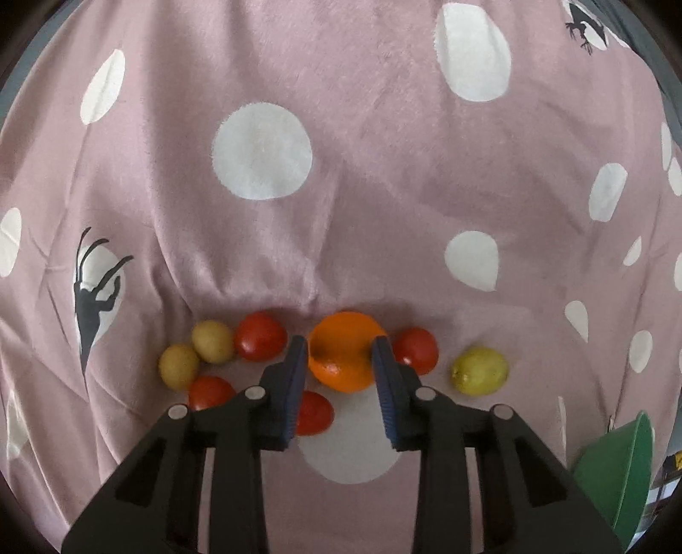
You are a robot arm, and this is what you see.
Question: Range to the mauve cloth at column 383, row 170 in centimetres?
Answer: 17.4 cm

